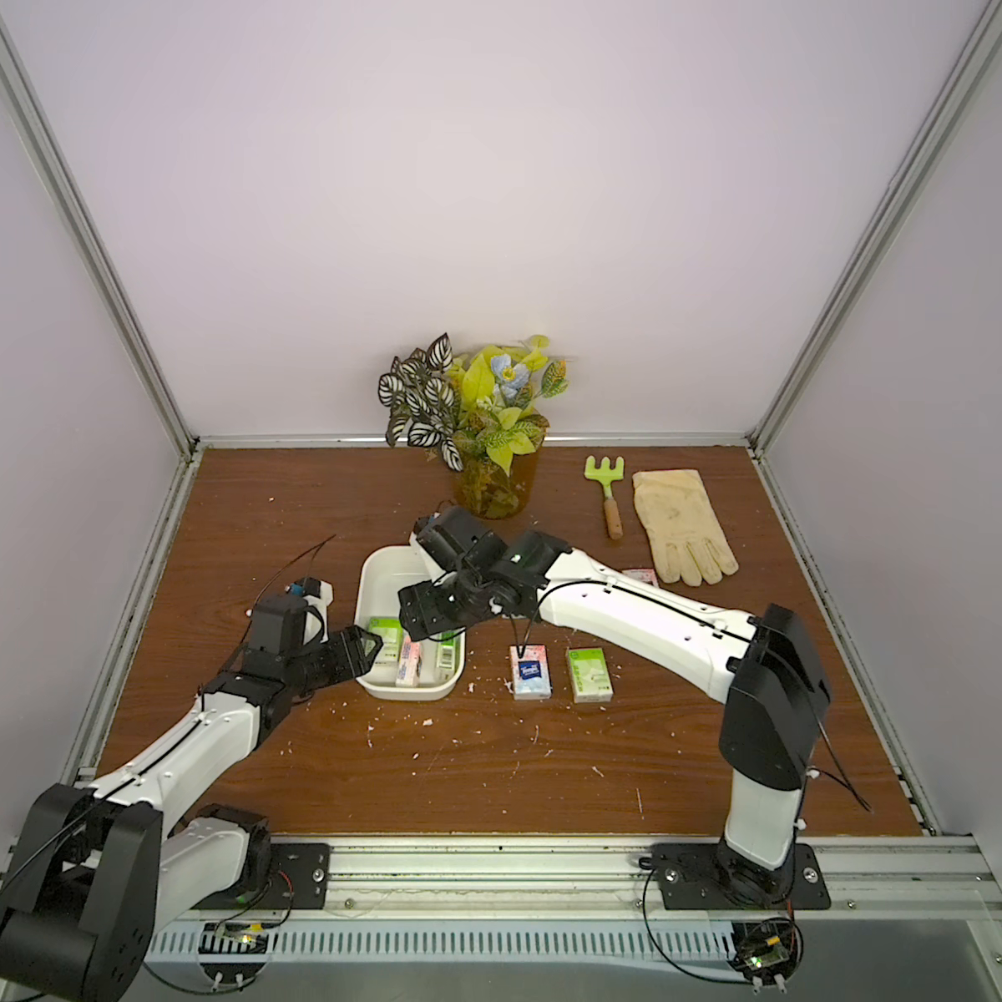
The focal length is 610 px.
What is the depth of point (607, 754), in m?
0.858
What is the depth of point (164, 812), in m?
0.457
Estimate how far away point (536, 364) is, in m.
0.999
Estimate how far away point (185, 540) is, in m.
1.104
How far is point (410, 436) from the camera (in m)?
0.949
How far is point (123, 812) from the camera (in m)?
0.436
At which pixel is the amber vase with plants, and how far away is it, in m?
(481, 406), 0.984 m
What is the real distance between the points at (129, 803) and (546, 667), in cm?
59.8
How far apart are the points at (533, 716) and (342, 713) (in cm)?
27.8
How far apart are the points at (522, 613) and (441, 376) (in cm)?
49.4
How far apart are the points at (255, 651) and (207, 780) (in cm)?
16.7
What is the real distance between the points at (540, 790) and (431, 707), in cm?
18.6
